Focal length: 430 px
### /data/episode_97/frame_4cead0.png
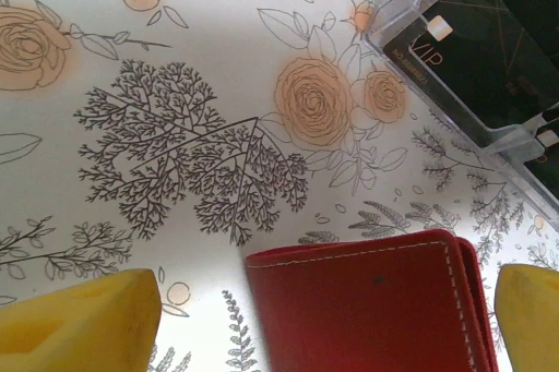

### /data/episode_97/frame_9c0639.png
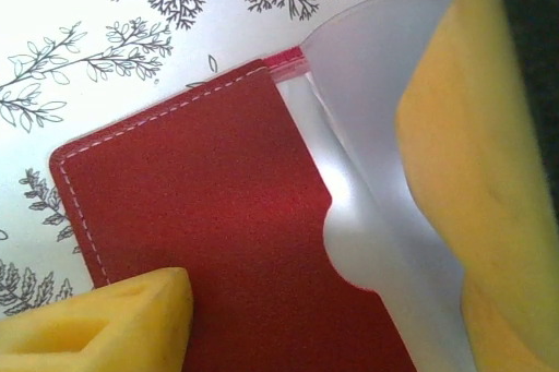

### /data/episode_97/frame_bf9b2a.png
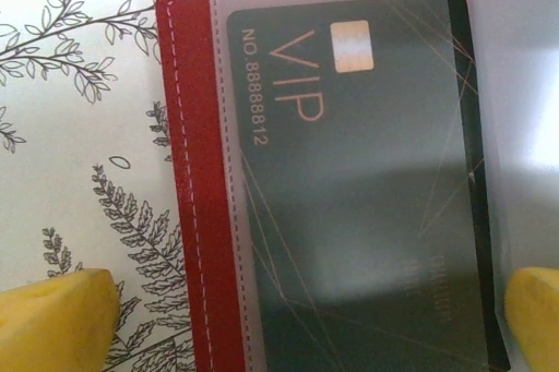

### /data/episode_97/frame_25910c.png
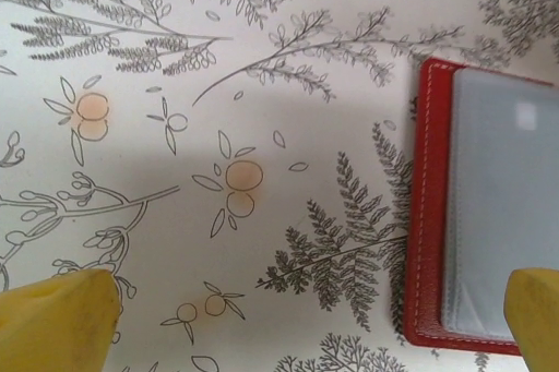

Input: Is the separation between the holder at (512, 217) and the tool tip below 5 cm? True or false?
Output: false
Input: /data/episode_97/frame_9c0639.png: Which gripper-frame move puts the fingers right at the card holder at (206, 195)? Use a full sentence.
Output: For the tool tip to get to the card holder at (206, 195), move it 2.9 cm left, 1.3 cm up and 1.6 cm forward.
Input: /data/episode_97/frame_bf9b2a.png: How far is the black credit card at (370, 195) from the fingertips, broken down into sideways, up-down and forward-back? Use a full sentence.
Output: The gripper-frame move from the fingertips to the black credit card at (370, 195) is 0.9 cm right, 1.9 cm up and 0.8 cm forward.
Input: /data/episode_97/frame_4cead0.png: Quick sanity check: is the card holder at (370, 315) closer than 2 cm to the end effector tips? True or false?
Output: false
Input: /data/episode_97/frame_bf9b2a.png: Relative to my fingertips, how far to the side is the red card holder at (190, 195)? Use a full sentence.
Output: The sideways correction needed to align the end effector with the red card holder at (190, 195) is 3.0 cm left.
